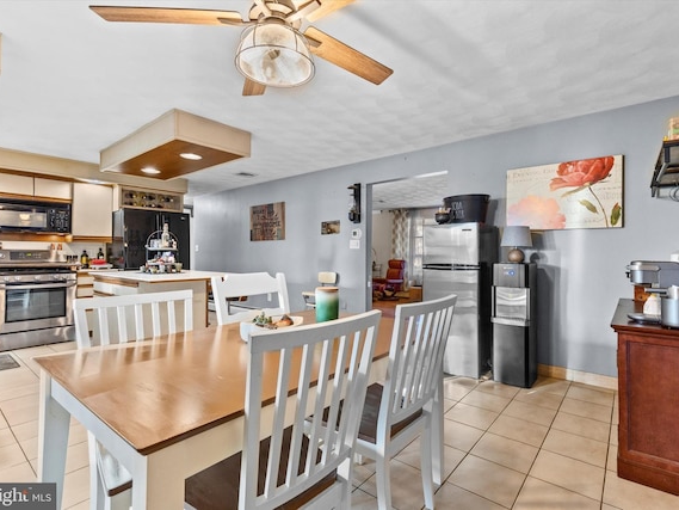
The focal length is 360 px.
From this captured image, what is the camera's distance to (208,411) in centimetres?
92

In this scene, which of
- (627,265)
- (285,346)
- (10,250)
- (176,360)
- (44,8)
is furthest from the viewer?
(10,250)

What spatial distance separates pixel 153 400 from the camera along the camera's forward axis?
99cm

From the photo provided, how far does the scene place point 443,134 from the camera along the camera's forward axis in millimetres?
3707

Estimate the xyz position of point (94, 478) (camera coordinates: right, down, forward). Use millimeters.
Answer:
(-787, 721, 1213)

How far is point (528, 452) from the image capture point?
2.09m

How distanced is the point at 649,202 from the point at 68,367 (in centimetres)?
383

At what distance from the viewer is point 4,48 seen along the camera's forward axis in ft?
7.47

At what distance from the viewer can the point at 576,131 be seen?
3.16 m

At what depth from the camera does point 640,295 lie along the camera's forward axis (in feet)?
8.88

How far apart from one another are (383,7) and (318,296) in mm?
1497

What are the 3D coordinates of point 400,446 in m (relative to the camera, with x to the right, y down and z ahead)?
(0.25, 0.79, 1.50)

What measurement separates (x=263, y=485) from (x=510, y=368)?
8.81 ft

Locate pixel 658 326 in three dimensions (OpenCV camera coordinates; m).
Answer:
(1.58, 0.36, 1.74)

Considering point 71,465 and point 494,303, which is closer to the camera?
point 71,465

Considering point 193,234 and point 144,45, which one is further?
point 193,234

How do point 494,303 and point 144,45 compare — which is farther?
point 494,303

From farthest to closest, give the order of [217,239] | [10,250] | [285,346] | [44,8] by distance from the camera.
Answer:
1. [217,239]
2. [10,250]
3. [44,8]
4. [285,346]

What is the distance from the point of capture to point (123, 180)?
546 cm

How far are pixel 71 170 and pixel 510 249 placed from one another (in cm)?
553

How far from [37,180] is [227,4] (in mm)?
4589

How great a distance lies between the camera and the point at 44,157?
4768 millimetres

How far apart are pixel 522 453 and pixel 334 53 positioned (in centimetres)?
242
